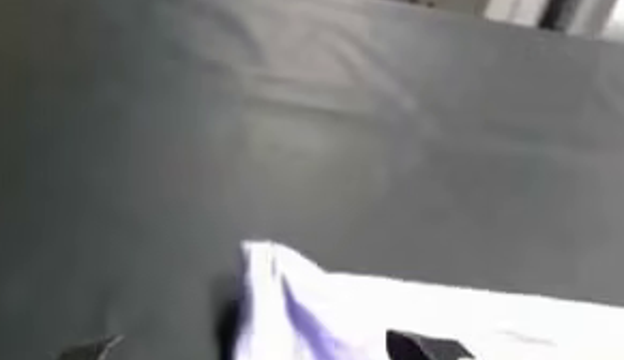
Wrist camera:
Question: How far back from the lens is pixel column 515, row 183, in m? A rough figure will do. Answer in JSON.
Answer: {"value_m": 0.42}

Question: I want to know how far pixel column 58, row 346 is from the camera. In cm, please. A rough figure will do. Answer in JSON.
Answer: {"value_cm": 25}

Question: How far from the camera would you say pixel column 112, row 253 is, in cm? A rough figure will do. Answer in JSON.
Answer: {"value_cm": 29}

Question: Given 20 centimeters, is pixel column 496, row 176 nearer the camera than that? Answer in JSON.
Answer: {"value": false}

